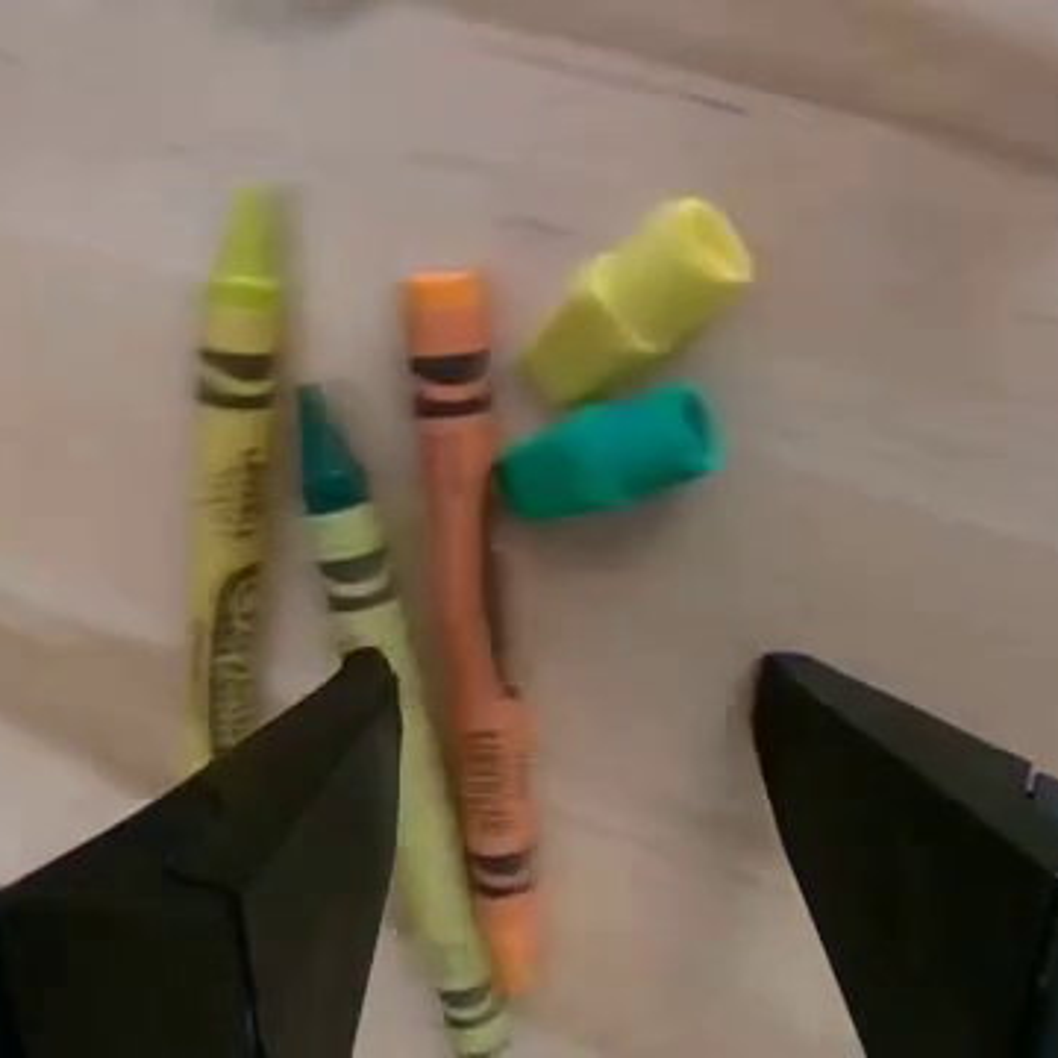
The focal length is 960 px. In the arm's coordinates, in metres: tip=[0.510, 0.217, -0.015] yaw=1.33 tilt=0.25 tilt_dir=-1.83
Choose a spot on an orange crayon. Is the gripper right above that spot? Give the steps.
Orange crayon: pixel (448, 333)
Where the gripper would land: (599, 692)
Offset right in the picture ≈ -0.012 m
Offset up in the picture ≈ 0.043 m
Picture right, in the arm's axes = (cos(yaw), sin(yaw)) = (cos(1.33), sin(1.33)) = (0.238, 0.971)
Picture up, in the arm's axes = (-sin(yaw), cos(yaw)) = (-0.971, 0.238)
Move = offset right × picture right + offset up × picture up = -0.012 × (0.238, 0.971) + 0.043 × (-0.971, 0.238) = (-0.045, -0.001) m
New position = tip + move = (0.510, 0.217) + (-0.045, -0.001) = (0.465, 0.216) m
Distance to move = √((-0.045)² + (-0.001)²) = 0.045 m
Lined up (within 0.02 m)? 0.045 ≥ 0.02, so no
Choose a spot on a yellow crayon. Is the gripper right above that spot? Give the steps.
Yellow crayon: pixel (239, 354)
Where the gripper would land: (599, 692)
Offset right in the picture ≈ -0.031 m
Offset up in the picture ≈ 0.041 m
Picture right, in the arm's axes = (cos(yaw), sin(yaw)) = (cos(1.33), sin(1.33)) = (0.238, 0.971)
Picture up, in the arm's axes = (-sin(yaw), cos(yaw)) = (-0.971, 0.238)
Move = offset right × picture right + offset up × picture up = -0.031 × (0.238, 0.971) + 0.041 × (-0.971, 0.238) = (-0.047, -0.020) m
New position = tip + move = (0.510, 0.217) + (-0.047, -0.020) = (0.463, 0.197) m
Distance to move = √((-0.047)² + (-0.020)²) = 0.051 m
Lined up (within 0.02 m)? 0.051 ≥ 0.02, so no
